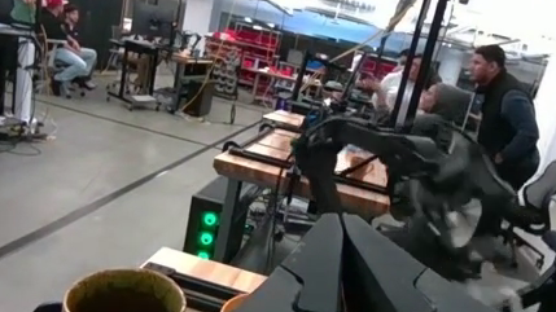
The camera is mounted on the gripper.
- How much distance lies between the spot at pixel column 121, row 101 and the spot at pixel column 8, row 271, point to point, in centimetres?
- About 436.7 cm apart.
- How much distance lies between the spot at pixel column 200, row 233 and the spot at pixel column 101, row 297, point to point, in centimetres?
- About 193.8 cm apart.
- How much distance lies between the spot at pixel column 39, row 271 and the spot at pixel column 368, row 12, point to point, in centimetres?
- About 454.0 cm apart.
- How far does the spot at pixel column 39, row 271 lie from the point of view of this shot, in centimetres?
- The spot at pixel column 39, row 271 sits about 221.5 cm away.
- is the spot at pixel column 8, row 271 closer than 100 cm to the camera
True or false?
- False
